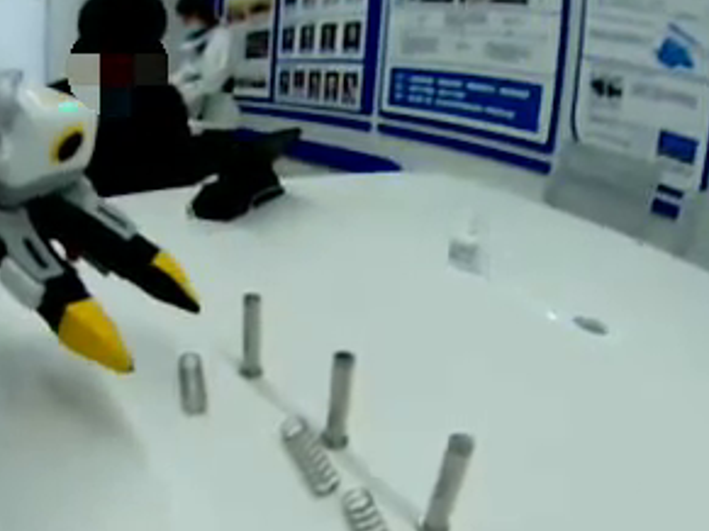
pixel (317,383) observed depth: 33.8 cm.
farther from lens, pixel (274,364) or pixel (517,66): Pixel (517,66).
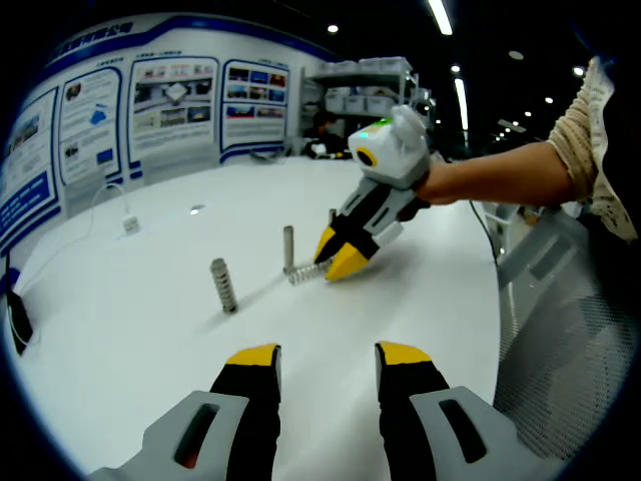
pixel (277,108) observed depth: 224.3 cm.
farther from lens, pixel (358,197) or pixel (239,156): Pixel (239,156).
